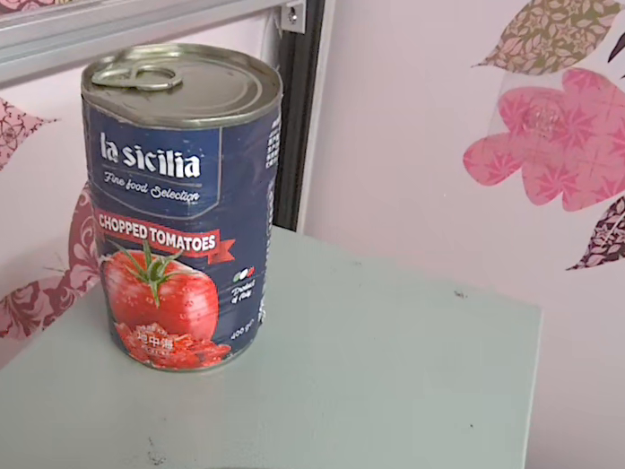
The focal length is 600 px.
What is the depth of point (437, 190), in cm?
60.4
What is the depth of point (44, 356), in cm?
26.6
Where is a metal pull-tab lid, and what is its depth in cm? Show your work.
Position in the image: (131, 77)
Endpoints: (91, 76), (181, 76)
Size in pixels = 181 - 91 = 90 px
True size ≈ 3.3 cm
Distance from the camera = focal length · true size / size in pixels = 600 · 3.3 / 90 = 22.0 cm
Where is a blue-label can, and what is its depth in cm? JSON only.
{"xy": [179, 108], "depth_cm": 20.5}
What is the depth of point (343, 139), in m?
0.652
